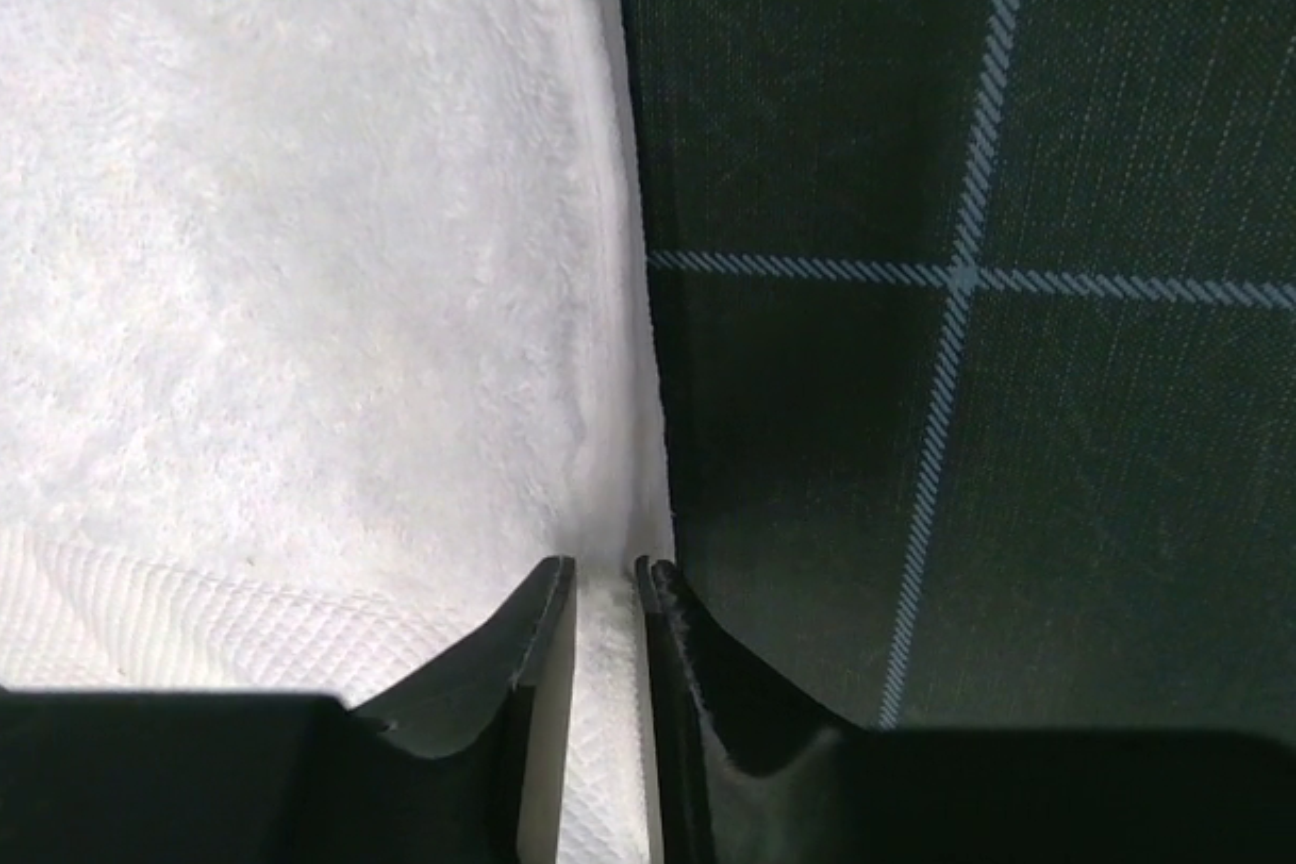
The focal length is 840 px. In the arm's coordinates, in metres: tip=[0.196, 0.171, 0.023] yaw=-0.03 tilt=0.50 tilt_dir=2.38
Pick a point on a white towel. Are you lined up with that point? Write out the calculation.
White towel: at (296, 339)
Where the gripper would land: (606, 573)
Gap right in the image ≈ -0.059 m
Gap up in the image ≈ 0.036 m
Image right, in the arm's axes = (cos(yaw), sin(yaw)) = (cos(-0.03), sin(-0.03)) = (1.000, -0.030)
Image up, in the arm's axes = (-sin(yaw), cos(yaw)) = (0.030, 1.000)
Move = gap right × image right + gap up × image up = -0.059 × (1.000, -0.030) + 0.036 × (0.030, 1.000) = (-0.058, 0.038) m
Target = tip + move = (0.196, 0.171) + (-0.058, 0.038) = (0.138, 0.209) m
Length of the move = √((-0.058)² + 0.038²) = 0.069 m
Lined up (within 0.02 m)? 0.069 ≥ 0.02, so no
